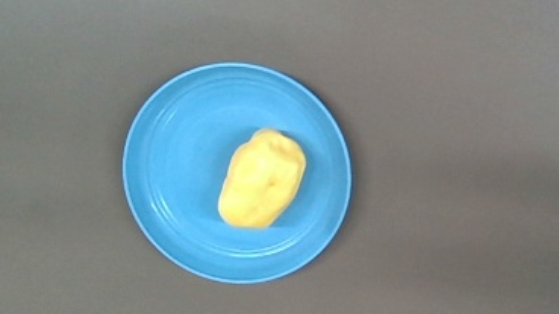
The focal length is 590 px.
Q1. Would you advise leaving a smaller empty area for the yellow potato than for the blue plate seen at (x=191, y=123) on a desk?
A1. yes

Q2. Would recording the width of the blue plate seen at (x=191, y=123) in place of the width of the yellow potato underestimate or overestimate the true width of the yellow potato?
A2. overestimate

